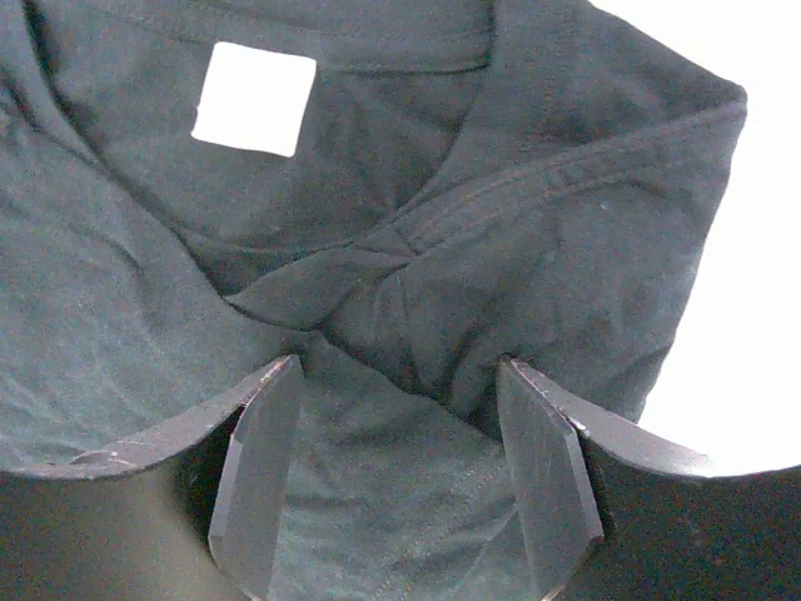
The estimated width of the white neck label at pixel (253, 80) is 3.2 centimeters.
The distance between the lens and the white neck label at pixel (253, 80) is 14.3 centimeters.
